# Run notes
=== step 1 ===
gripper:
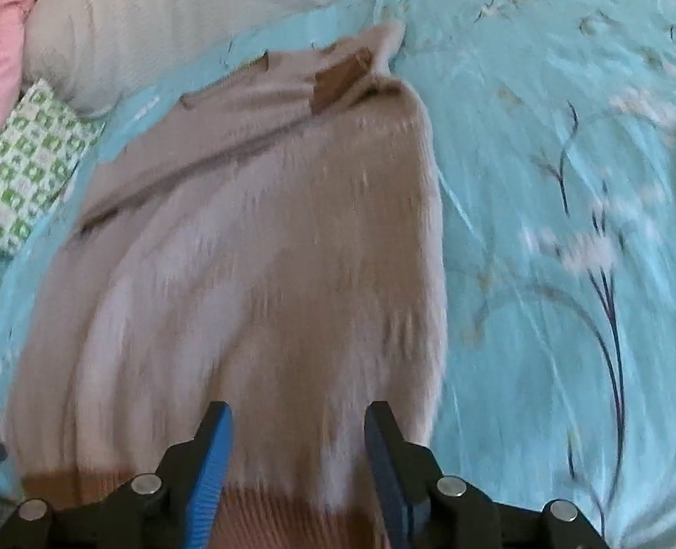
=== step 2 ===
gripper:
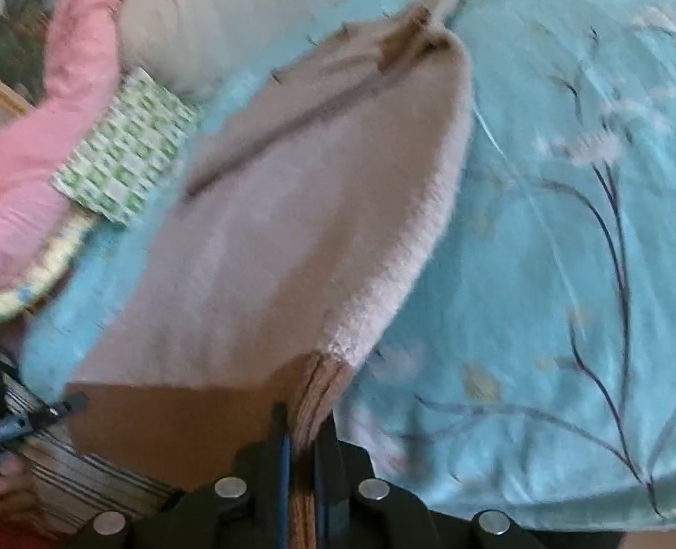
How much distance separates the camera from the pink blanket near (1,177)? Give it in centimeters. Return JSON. {"result_cm": 55.9}
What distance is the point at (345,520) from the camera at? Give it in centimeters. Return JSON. {"result_cm": 6.9}
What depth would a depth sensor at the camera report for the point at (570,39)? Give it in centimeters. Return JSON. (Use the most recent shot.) {"result_cm": 16.7}
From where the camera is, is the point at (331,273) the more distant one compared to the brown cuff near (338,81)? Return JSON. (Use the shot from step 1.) {"result": false}
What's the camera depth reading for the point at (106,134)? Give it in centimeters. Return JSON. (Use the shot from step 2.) {"result_cm": 68.8}
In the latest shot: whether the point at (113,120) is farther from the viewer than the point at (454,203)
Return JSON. {"result": true}
